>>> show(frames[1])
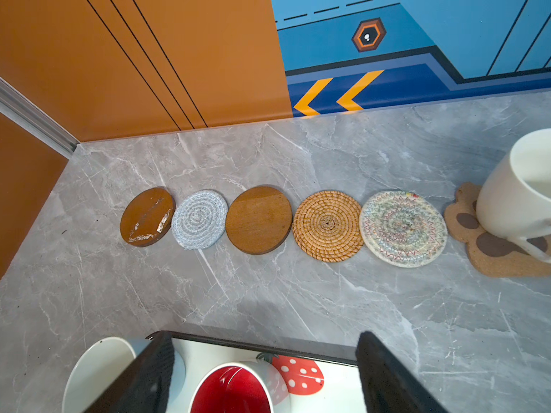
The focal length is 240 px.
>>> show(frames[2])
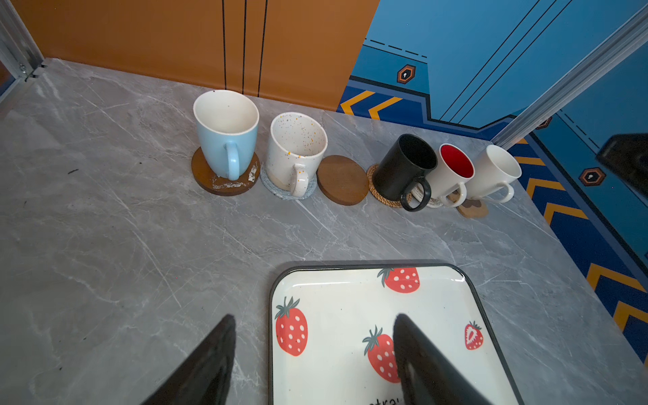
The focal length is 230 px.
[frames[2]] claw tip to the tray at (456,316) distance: 38.6 cm.
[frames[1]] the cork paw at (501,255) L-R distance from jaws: 27.8 cm right.
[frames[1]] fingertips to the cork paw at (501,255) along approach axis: 16.4 cm.
